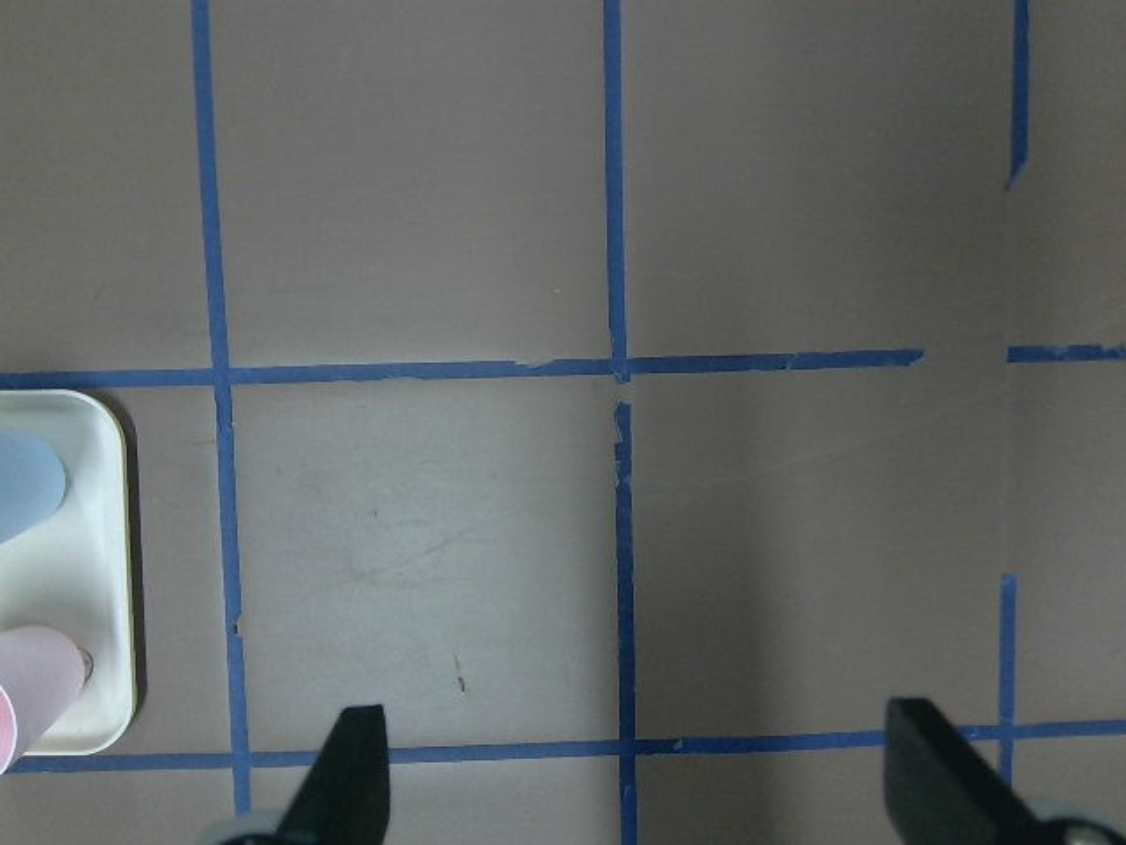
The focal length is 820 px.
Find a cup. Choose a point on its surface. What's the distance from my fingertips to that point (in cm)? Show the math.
Where the fingertips would meet: at (631, 718), depth: about 16.0 cm
Cup: at (32, 479), depth: about 45.2 cm
Forward = object depth - fingertip depth = 45.2 - 16.0 = 29.2 cm
Right of the fingertips: about -31.0 cm
Down from the fingertips: about -2.8 cm
Total distance = sqrt(forward^2 + right^2 + down^2) = sqrt(29.2^2 + (-31.0)^2 + (-2.8)^2) = 42.7 cm
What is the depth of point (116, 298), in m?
0.48
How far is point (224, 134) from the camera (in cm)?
47.6
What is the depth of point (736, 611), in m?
0.51
